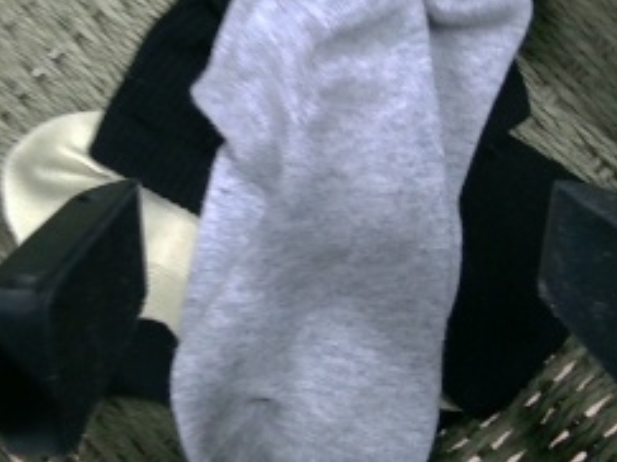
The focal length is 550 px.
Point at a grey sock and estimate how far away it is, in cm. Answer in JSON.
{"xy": [346, 87], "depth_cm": 13.1}
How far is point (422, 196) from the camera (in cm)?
13.8
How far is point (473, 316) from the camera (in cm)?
15.0
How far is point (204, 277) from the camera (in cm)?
15.2
